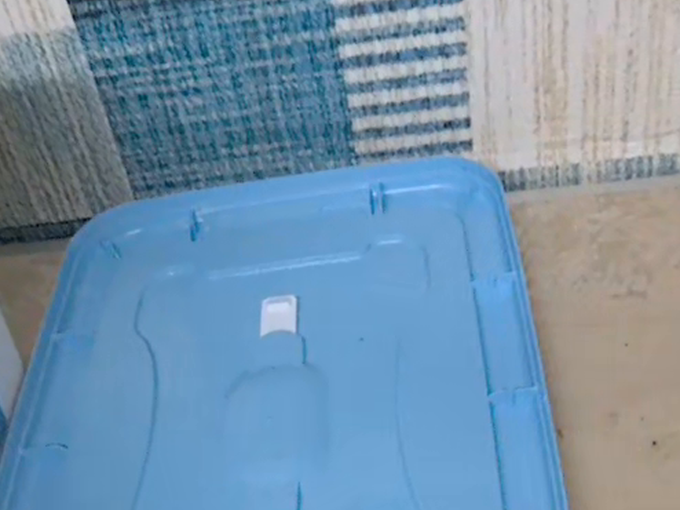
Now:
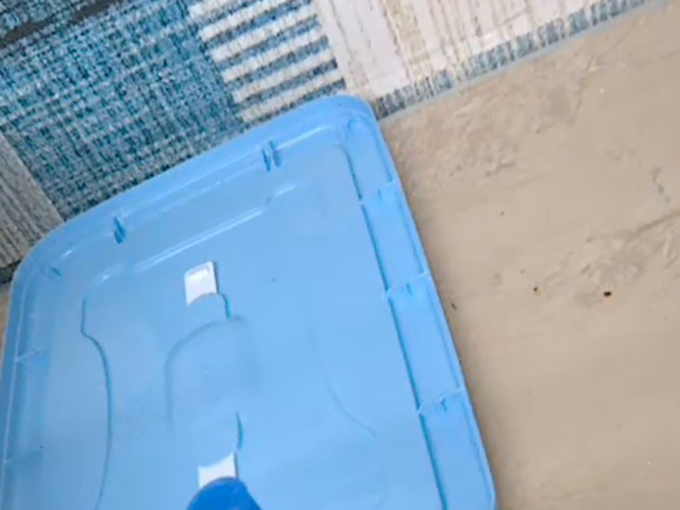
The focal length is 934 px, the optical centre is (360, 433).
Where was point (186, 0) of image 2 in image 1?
[336, 11]
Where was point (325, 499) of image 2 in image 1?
out of view
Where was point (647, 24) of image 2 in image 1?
out of view
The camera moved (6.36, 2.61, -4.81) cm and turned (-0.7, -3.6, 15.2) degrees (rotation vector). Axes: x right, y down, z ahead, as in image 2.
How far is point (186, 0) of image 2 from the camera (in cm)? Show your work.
Same point in image 1: (336, 11)
Lens distortion: small, but non-square pixels can throw off triangulation
Depth by eye ≈ 53.9 cm
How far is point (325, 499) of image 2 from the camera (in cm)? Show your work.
Same point in image 1: out of view, so can't triangulate
Depth by eye ≈ 40.8 cm
